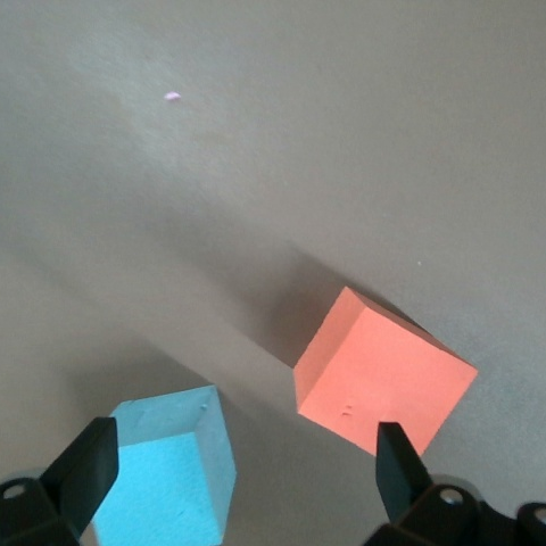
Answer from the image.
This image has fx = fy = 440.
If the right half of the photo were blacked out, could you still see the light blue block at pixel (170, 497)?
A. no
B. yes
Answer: B. yes
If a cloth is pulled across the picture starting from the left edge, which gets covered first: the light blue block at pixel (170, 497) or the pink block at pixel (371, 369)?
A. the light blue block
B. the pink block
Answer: A. the light blue block
